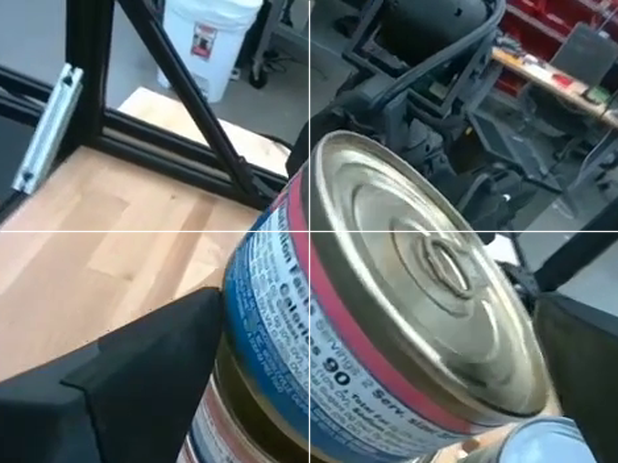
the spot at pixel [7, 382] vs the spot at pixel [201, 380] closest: the spot at pixel [7, 382]
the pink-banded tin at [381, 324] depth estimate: 0.081 m
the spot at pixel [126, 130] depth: 0.595 m
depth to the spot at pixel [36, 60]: 2.042 m
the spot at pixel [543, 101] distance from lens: 3.184 m
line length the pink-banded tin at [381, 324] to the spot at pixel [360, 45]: 0.234 m
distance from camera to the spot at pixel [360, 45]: 0.270 m
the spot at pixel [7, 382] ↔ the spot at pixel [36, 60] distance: 2.446 m
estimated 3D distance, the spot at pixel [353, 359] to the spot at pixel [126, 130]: 0.591 m
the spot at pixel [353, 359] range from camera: 0.084 m
